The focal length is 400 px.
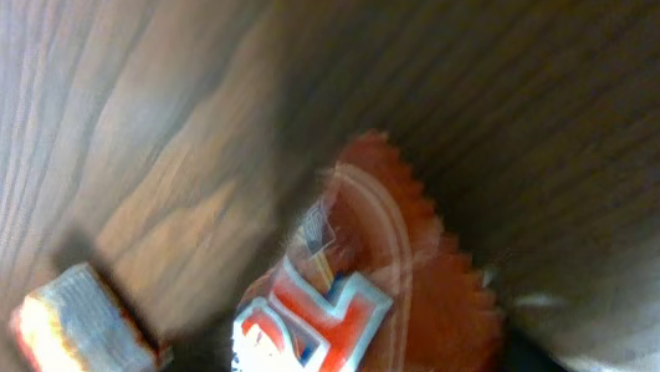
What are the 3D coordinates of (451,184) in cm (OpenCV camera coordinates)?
(2.6, 0.0, 8.4)

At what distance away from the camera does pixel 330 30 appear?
8.5 cm

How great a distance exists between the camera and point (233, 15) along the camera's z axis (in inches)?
3.72

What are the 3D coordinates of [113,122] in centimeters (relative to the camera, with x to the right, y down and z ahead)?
(-7.0, -2.1, 13.5)

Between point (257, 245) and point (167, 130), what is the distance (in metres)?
0.04

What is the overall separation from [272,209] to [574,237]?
74 millimetres

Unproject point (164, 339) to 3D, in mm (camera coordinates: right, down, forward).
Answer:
(-72, 67, 178)

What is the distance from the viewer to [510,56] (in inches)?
2.73

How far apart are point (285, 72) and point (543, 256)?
0.07 m

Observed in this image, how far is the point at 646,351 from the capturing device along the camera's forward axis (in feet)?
0.25

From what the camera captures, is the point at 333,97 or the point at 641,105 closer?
the point at 641,105

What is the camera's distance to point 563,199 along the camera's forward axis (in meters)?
0.07

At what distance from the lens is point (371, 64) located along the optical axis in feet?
0.27

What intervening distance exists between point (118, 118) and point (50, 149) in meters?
0.05

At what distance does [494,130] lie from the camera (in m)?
0.08

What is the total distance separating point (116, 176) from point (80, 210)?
0.126ft

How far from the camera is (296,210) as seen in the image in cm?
10.9

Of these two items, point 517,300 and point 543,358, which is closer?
point 543,358

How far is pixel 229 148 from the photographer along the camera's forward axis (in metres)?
0.11

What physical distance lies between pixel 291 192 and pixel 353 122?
28mm
